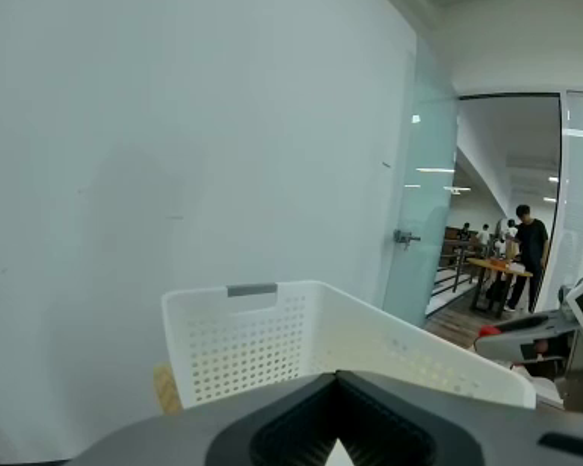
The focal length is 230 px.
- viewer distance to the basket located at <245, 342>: 333 millimetres
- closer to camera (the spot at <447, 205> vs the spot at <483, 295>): the spot at <447, 205>
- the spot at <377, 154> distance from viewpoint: 1150 millimetres
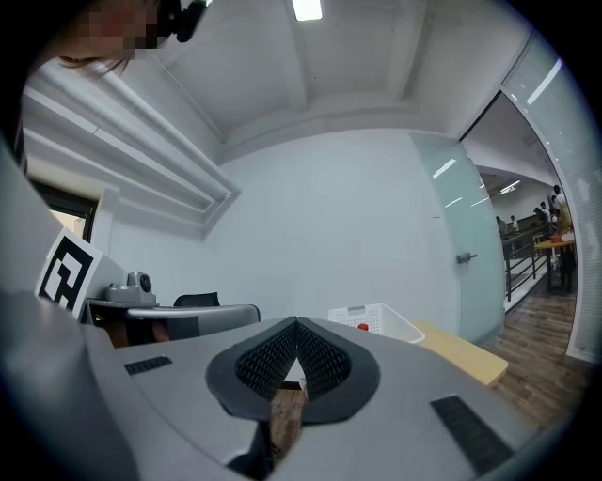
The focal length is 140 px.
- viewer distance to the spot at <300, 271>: 1133 millimetres
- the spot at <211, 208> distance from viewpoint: 1375 millimetres
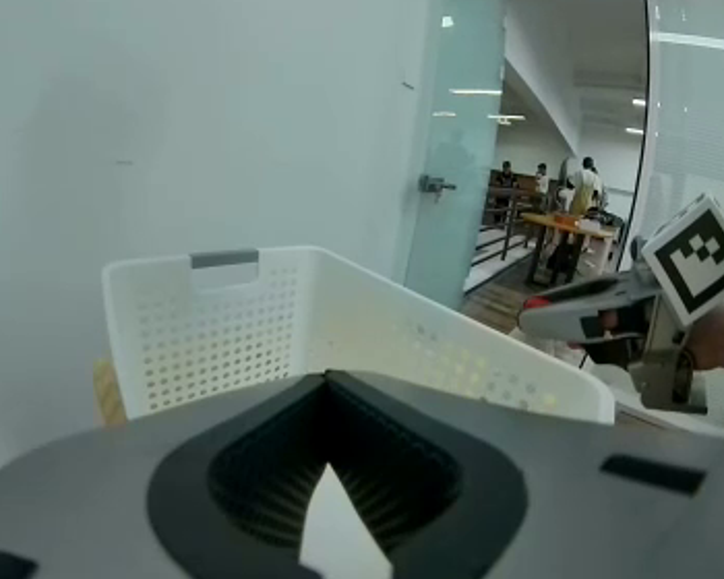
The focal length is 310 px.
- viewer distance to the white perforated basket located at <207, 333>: 333 millimetres
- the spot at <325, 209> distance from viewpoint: 1029 millimetres
